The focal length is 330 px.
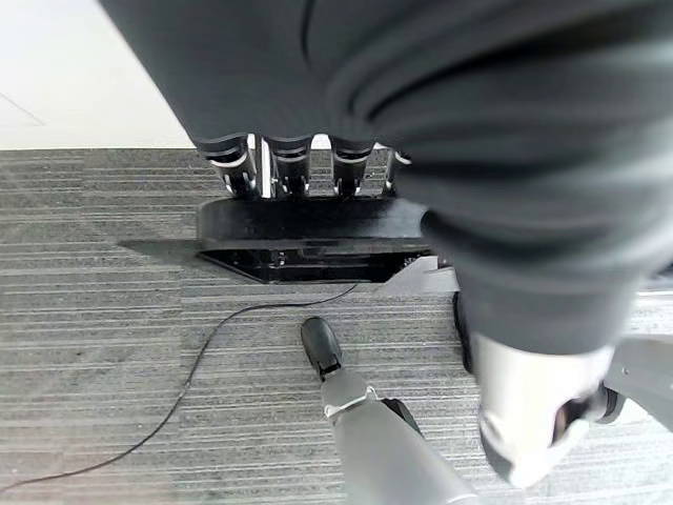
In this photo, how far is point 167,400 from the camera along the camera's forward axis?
663 mm

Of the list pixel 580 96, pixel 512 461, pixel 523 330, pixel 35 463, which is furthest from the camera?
pixel 35 463

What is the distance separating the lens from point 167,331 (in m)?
0.66

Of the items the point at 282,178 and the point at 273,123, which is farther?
the point at 282,178

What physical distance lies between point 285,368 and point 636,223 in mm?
691

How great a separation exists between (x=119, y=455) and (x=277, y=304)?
0.42 meters

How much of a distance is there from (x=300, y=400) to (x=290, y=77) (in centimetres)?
70.3

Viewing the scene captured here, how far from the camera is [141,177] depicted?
666mm

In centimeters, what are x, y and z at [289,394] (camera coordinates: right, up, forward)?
(-11.2, -25.8, 69.0)

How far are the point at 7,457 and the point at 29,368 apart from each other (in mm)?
183

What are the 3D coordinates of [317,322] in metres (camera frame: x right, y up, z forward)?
(-0.054, -0.107, 0.678)

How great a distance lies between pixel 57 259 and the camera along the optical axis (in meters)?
0.65

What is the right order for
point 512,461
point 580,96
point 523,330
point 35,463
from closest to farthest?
point 580,96 < point 523,330 < point 512,461 < point 35,463

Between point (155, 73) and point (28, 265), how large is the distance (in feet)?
2.65

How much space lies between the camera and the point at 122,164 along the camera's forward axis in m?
0.66

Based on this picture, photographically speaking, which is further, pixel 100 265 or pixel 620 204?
pixel 100 265

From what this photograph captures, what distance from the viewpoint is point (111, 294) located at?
654mm

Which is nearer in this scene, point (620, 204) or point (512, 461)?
point (620, 204)

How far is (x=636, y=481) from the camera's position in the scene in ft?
2.52

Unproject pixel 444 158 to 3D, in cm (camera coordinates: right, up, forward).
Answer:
(2.0, 2.2, 6.4)

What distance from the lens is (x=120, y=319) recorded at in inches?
25.74

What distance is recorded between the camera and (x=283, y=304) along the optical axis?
69.1 centimetres

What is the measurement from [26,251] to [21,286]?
0.224 ft
